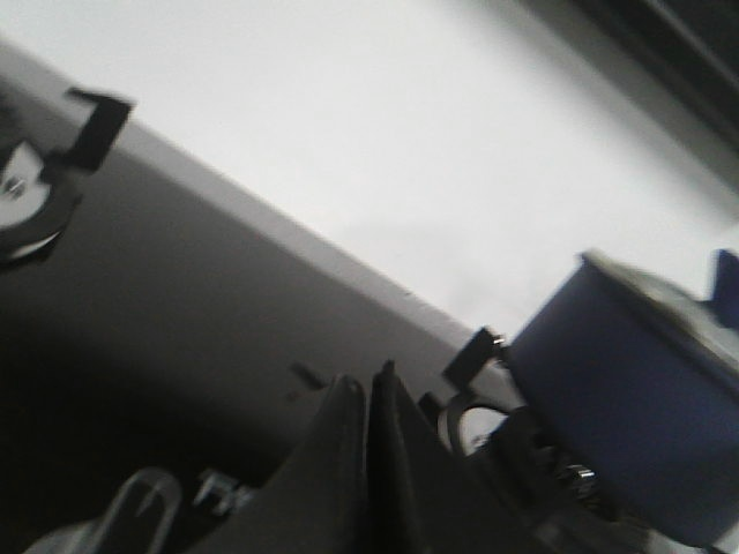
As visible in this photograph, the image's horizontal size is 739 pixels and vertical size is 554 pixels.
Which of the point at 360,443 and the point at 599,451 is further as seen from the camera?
the point at 599,451

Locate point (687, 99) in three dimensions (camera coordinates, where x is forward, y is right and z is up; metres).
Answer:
(0.519, 0.288, 0.138)

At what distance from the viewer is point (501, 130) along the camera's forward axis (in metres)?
0.56

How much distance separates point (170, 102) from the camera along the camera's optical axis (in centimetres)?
51.9

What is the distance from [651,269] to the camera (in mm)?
639

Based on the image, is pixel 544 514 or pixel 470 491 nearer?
pixel 470 491

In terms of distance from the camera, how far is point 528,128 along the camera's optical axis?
562mm

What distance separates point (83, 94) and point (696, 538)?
0.41 metres

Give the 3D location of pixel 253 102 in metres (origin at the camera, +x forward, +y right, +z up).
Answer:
(0.527, -0.109, 0.139)

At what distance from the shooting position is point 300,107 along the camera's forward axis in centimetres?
53.3

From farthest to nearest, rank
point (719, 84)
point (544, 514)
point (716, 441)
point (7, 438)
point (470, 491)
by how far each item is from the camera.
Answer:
point (719, 84), point (544, 514), point (716, 441), point (7, 438), point (470, 491)

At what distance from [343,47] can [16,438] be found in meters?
0.42

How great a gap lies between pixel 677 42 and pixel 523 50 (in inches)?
4.99

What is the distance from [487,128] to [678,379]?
337 mm

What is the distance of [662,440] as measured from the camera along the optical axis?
0.927ft

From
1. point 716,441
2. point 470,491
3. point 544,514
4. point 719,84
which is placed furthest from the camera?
point 719,84

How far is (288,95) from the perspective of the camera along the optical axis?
1.730 feet

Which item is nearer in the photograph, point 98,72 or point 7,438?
point 7,438

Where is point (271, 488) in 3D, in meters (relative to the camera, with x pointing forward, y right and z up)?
(0.066, -0.011, -0.027)

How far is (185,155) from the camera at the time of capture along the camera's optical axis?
530 millimetres

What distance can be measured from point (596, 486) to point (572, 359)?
67 mm

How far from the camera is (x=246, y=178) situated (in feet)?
1.82

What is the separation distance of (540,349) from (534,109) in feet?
0.98
